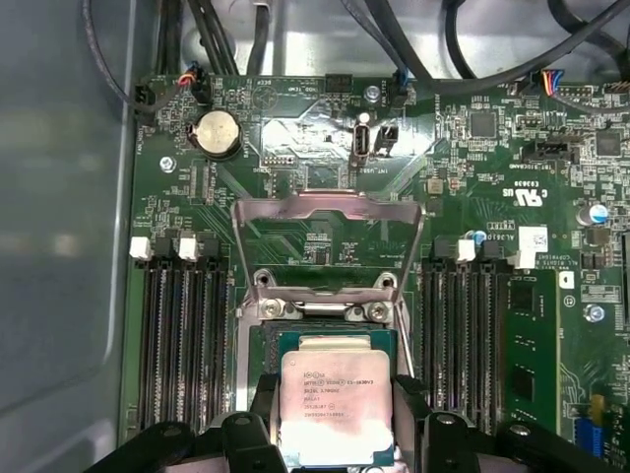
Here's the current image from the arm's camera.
Measure the straight-line distance from the cpu cover at pixel (330, 206) to the spot at pixel (78, 275). In cm, please. Number only.

10.6

Which is closer: the spot at pixel (323, 91), the spot at pixel (78, 275)?

spot at pixel (78, 275)

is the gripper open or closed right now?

closed around a chip

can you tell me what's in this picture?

a black gripper is holding a processor over an open socket on a green motherboard, with memory slots on both sides and cables along the top.

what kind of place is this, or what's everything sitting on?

a green circuit board in a metal case

